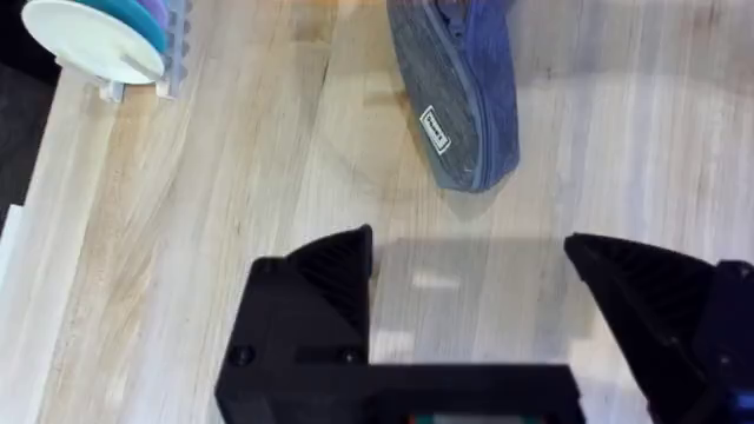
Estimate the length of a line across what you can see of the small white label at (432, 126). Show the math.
Actual size ≈ 3.8 cm
Edges: (424, 109), (444, 149)
Size in the image = sqrt((444 - 424)^2 + (149 - 109)^2) = 45 px
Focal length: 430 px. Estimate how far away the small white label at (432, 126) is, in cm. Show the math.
Depth = focal length * actual size / size in the image = 430 * 3.8 / 45 = 36.3 cm
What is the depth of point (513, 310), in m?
0.364
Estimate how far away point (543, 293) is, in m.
0.362
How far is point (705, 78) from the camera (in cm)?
36.4
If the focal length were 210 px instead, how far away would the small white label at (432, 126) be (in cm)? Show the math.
Depth = focal length * actual size / size in the image = 210 * 3.8 / 45 = 17.7 cm
